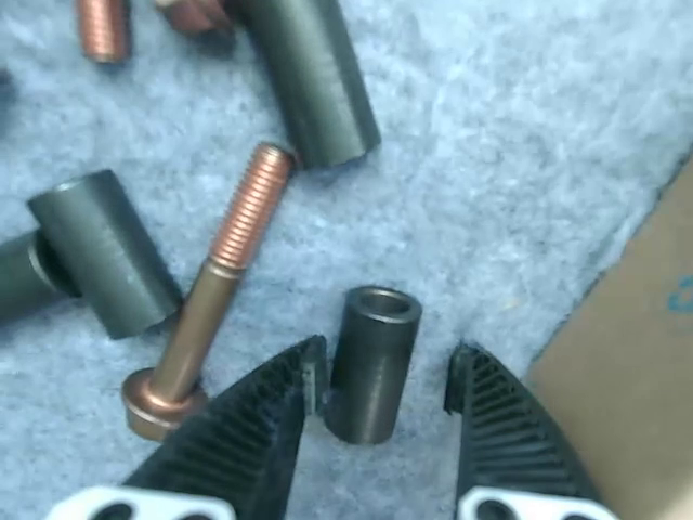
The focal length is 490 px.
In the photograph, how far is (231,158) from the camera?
10.8cm

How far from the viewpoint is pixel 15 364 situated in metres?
0.128

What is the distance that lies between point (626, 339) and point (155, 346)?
10.9cm

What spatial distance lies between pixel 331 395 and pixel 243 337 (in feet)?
0.089

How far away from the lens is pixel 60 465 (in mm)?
140

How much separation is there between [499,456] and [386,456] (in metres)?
0.056

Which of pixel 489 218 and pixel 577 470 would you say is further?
pixel 489 218

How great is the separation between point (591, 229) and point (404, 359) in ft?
0.170

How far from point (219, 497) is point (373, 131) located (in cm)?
7.0

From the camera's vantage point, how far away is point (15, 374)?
0.130m

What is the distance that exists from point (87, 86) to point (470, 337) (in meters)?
0.104

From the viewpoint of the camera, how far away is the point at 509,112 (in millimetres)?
103

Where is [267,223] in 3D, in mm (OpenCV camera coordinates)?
(-21, -9, 113)

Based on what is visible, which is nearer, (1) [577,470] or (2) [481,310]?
(1) [577,470]

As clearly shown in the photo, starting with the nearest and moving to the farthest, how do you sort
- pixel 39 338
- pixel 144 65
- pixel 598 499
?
pixel 598 499 → pixel 144 65 → pixel 39 338

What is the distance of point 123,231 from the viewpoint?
103 mm

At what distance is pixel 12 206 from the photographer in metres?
0.113

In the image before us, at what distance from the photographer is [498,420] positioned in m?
0.093

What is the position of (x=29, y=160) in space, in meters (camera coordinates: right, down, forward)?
(-0.074, -0.022, 0.110)

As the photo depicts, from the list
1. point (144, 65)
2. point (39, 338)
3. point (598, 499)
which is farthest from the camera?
point (39, 338)

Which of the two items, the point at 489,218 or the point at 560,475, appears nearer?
the point at 560,475

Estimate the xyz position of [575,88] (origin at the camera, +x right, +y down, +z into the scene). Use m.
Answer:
(0.045, -0.035, 0.101)

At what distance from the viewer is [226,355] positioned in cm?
12.5
